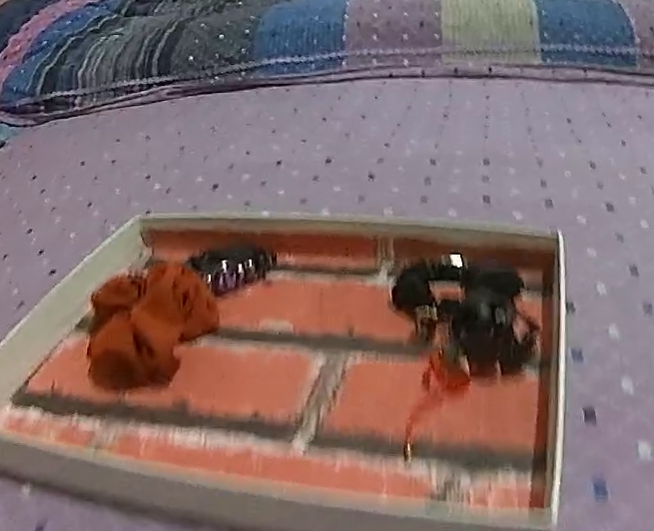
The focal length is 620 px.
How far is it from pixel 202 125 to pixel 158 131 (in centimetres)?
7.5

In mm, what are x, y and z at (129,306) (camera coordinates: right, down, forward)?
(-123, 21, 368)

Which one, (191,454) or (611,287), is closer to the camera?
(191,454)

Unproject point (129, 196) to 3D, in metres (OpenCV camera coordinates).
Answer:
(-0.219, -0.082, 0.655)

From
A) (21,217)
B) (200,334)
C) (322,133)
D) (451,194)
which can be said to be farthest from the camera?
(322,133)

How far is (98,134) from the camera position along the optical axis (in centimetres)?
96.6

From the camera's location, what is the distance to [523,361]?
1.041 feet

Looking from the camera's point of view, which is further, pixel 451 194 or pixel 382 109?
pixel 382 109

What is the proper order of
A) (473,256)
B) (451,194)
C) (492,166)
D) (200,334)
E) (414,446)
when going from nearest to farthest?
(414,446) < (200,334) < (473,256) < (451,194) < (492,166)

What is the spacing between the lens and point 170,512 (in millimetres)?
261

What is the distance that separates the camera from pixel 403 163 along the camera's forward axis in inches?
24.38

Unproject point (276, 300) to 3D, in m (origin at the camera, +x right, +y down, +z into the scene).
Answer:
(-0.034, 0.023, 0.417)

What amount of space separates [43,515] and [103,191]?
48.4 cm

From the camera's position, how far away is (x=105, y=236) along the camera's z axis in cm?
57.2

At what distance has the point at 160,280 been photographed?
0.35 meters

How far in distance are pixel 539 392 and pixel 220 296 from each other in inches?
8.96

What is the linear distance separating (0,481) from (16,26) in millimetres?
1411

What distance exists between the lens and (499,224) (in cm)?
48.0

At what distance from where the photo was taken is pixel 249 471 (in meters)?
0.28

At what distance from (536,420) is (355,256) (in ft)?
0.65

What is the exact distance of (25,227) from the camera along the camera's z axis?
64.7cm

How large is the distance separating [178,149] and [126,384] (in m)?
0.49
